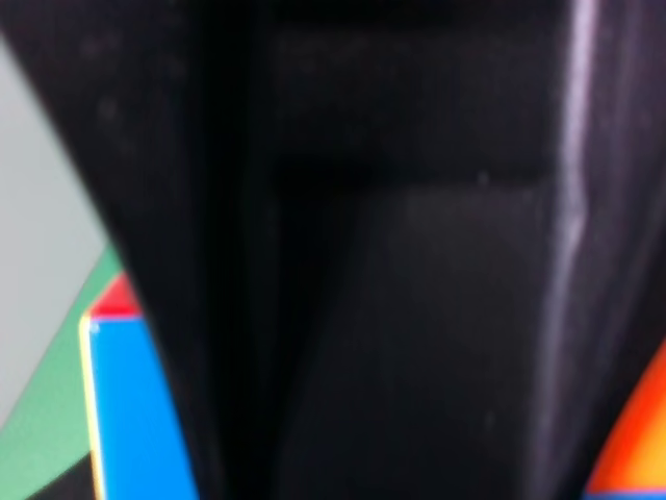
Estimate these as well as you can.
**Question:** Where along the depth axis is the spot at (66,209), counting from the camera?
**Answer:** 526 mm

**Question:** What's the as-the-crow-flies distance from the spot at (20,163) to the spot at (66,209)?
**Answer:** 52 mm

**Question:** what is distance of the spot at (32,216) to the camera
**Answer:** 505 mm

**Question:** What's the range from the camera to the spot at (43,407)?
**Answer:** 498 mm

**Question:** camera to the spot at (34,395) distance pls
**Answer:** 509 mm

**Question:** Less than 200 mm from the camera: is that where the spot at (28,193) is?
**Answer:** No

